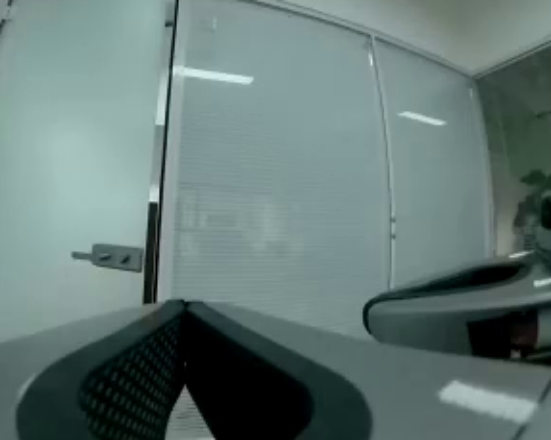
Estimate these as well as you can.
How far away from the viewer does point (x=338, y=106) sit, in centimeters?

146.4

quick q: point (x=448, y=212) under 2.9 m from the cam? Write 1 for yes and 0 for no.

1

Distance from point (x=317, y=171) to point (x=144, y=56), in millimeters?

943

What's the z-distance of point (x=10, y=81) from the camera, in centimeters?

74.2

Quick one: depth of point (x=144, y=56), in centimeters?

100.3

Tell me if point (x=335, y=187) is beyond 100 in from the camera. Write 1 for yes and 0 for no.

0

